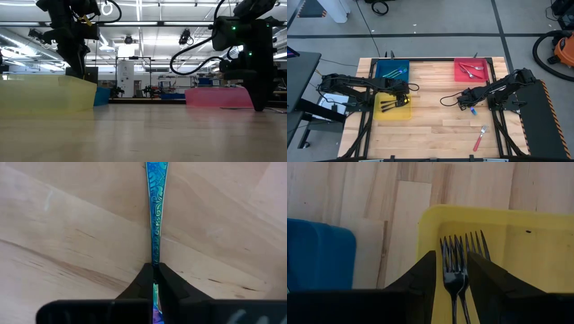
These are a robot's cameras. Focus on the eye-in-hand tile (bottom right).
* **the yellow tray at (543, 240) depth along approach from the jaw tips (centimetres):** 8.1
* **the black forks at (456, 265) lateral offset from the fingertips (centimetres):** 0.8 to the right
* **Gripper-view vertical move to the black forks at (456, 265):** down
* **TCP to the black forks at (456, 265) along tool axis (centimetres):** 7.0
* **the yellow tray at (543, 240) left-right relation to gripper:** right
